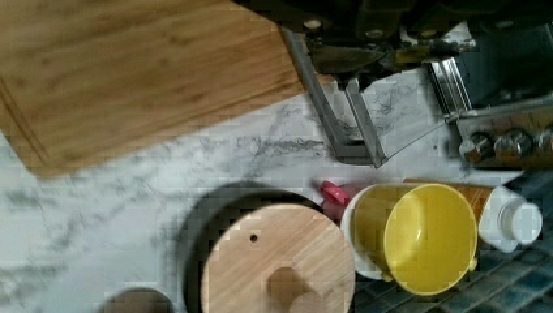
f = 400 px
Estimate the camera's range to the white-capped bottle. No need to be exact. Tell me briefly. Not visible? Then just say "None".
394 millimetres or so.
What's the as-the-crow-flies distance from pixel [4, 210] to the wooden lid located at [281, 260]? No need to be exact. Tell me briefly. Not visible? Then just say "None".
305 millimetres
Distance of pixel [423, 224] from the lens? No need to be exact. Tell me briefly.
467 millimetres or so.
Camera-to-yellow cup range? No need to be exact. Tell me briefly. Not visible? Then just say "None".
Maybe 470 millimetres.
